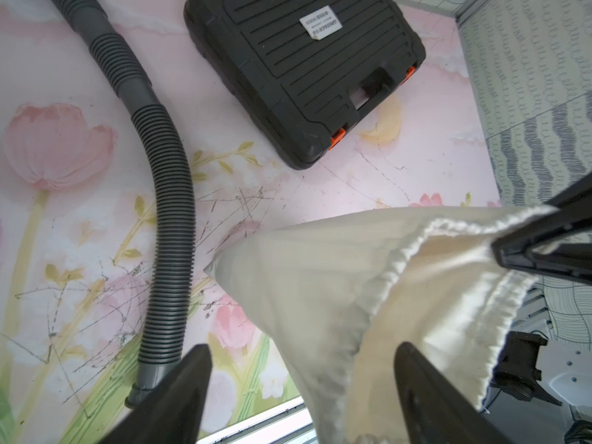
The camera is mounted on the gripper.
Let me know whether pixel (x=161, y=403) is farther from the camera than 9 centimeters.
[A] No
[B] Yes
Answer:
[A]
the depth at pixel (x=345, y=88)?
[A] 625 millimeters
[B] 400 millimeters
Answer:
[B]
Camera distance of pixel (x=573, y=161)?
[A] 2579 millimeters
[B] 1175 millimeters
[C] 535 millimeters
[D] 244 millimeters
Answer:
[C]
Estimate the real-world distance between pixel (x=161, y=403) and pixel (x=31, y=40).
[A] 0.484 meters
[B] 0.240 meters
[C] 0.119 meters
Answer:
[A]
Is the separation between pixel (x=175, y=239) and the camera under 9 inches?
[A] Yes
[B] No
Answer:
[B]
